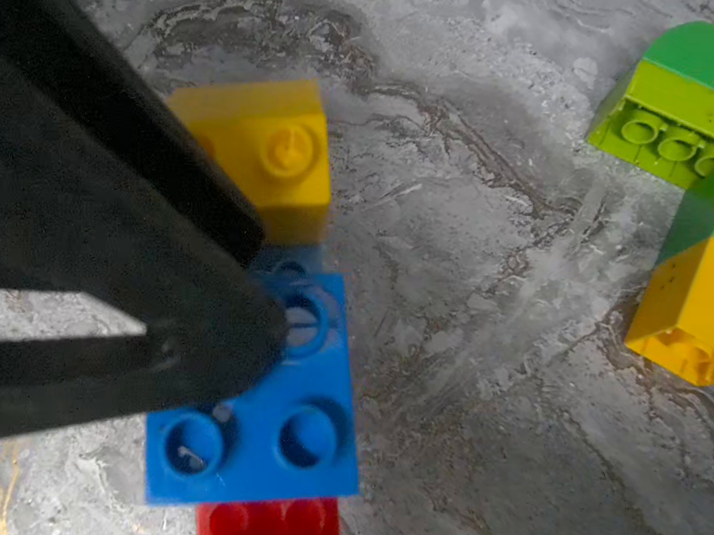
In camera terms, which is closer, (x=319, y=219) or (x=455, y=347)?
(x=319, y=219)

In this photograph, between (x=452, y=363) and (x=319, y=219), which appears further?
(x=452, y=363)

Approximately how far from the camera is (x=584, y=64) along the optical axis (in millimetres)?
276

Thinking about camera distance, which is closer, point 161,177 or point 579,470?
point 161,177

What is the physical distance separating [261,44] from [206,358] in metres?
0.231

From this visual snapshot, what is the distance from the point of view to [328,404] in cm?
7.7

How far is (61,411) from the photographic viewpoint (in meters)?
0.056

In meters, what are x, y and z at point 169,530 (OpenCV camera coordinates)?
(-0.073, 0.096, 0.184)

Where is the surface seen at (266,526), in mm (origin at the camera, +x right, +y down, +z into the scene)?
(-17, 46, 92)

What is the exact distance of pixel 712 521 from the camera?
0.697 feet

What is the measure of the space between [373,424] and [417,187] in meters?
0.102

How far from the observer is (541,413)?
21.8 centimetres

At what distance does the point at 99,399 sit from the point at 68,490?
0.166m

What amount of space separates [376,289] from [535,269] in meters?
0.070

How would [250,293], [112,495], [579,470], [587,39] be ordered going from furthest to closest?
[587,39]
[579,470]
[112,495]
[250,293]

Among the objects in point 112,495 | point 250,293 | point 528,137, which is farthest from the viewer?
point 528,137

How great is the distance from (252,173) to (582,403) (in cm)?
18.0

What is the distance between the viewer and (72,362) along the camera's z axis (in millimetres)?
56

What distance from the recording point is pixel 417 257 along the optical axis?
23.4 cm

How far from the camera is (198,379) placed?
64 mm

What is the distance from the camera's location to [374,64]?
0.264 m

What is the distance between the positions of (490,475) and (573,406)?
4.4cm

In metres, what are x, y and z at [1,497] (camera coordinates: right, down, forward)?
(-0.142, 0.086, 0.179)
